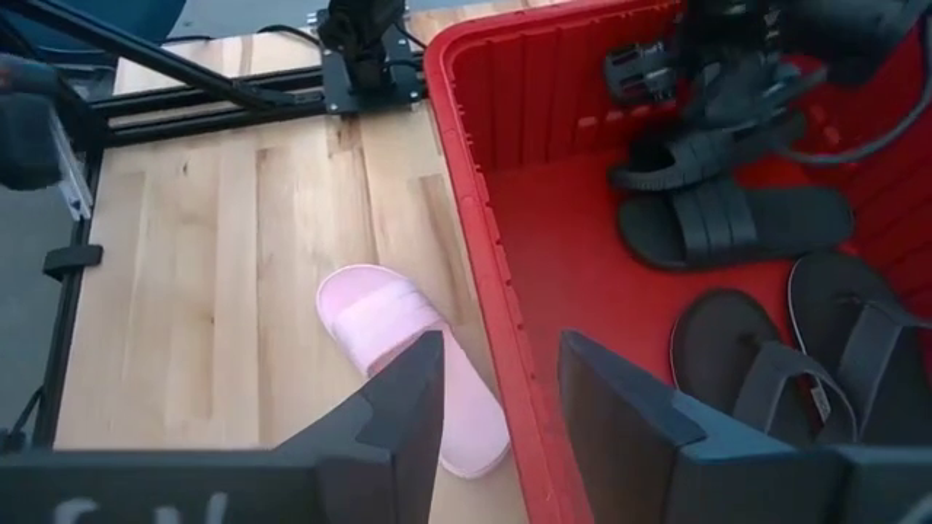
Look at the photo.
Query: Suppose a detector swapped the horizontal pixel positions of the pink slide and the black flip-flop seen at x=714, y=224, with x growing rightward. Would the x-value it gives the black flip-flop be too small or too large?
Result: too small
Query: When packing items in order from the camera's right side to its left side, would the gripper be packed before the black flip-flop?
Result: no
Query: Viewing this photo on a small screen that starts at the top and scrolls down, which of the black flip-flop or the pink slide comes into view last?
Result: the pink slide
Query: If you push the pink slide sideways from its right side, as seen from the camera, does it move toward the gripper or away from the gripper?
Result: away from the gripper
